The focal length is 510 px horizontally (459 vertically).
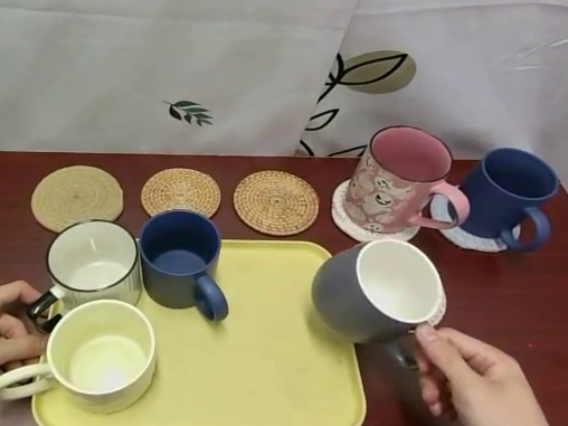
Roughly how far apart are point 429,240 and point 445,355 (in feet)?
0.811

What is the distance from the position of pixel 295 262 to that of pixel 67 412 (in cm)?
28.8

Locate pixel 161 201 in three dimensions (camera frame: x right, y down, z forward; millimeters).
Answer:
(-149, -15, 620)

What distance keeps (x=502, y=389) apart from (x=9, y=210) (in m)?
0.525

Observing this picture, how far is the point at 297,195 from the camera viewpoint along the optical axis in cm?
66.3

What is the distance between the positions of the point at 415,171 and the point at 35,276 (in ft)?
1.395

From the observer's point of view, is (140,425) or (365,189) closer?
(140,425)

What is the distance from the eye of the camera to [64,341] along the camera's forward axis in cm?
43.9

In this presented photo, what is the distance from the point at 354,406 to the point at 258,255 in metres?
0.189

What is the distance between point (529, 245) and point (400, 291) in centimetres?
23.6

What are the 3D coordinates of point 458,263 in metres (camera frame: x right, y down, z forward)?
(0.202, 0.064, 0.661)

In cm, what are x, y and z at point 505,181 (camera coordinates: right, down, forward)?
(24.6, -4.1, 62.9)

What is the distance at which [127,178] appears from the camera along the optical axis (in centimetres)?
62.8

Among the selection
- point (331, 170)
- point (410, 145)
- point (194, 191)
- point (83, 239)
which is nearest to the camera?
point (83, 239)

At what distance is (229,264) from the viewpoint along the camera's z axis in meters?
0.585

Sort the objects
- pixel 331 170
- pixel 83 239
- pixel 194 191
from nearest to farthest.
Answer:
pixel 83 239
pixel 194 191
pixel 331 170

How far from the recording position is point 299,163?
2.400ft

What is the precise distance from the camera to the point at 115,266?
1.726 ft

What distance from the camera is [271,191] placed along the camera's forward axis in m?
0.659

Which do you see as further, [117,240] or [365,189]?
[365,189]

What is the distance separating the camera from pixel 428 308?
457 mm

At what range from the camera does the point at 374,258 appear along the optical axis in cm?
45.5
